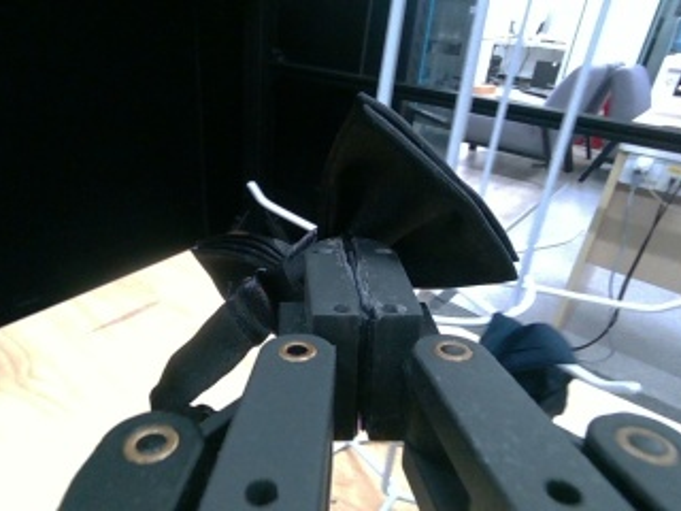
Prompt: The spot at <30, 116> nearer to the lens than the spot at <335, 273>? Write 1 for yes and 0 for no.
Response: 0

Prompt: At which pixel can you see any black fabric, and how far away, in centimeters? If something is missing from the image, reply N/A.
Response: <411, 196>, 11.1 cm

